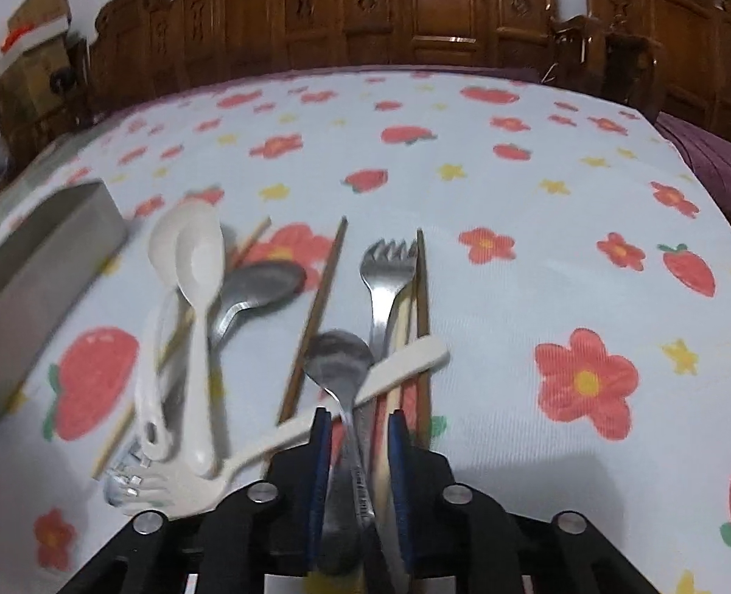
Am I right that the spot at pixel (x=227, y=361) is closer to the camera than the spot at pixel (x=426, y=133), or not? -> yes
Camera distance of the spot at pixel (x=543, y=488)? A rough figure will do. -> roughly 5 inches
Does the spot at pixel (x=307, y=414) fall at a range of less than 10 inches from the camera? -> yes
Calculate the distance from the spot at pixel (x=543, y=488) to the spot at pixel (x=208, y=121). A rough figure will do. -> roughly 22 inches
For the log: distance between the spot at pixel (x=307, y=414) and the spot at pixel (x=426, y=133)? A rough figure will do. -> roughly 11 inches
